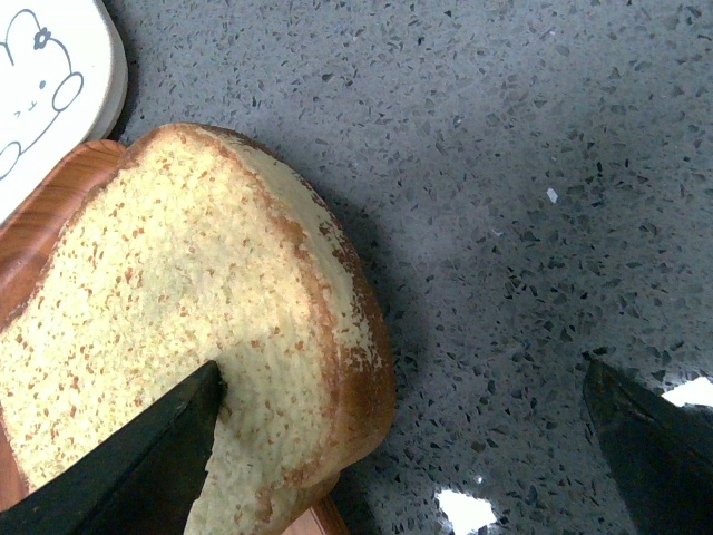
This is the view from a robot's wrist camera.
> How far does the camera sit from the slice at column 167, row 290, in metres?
0.11 metres
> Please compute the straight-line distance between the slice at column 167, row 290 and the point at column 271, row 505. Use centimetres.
6 centimetres
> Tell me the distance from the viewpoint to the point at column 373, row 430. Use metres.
0.09 metres
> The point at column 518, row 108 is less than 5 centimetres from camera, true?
No
